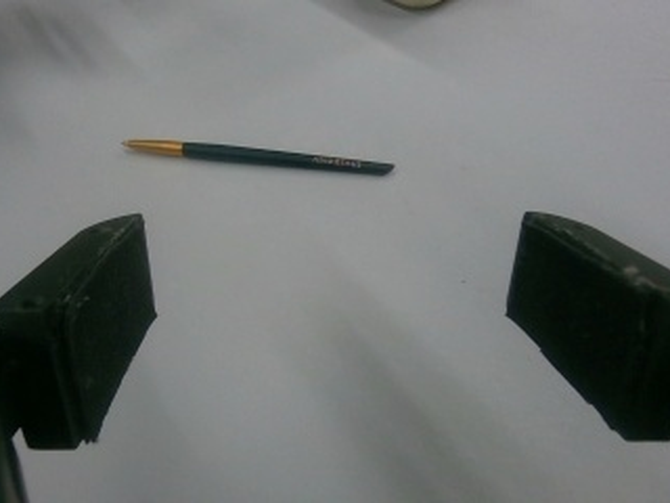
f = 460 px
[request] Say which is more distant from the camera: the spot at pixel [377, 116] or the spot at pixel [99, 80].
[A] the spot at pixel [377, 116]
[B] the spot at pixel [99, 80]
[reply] B
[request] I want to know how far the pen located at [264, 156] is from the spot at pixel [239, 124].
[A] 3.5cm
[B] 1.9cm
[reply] A
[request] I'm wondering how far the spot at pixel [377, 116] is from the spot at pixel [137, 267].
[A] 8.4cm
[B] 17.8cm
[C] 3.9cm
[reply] B
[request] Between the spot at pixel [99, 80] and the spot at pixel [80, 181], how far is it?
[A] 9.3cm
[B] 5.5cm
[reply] A
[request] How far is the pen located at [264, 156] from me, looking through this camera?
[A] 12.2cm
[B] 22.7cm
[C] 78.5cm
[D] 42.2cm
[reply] B
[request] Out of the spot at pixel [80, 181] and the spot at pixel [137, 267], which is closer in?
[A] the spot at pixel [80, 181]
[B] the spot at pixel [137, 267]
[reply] B
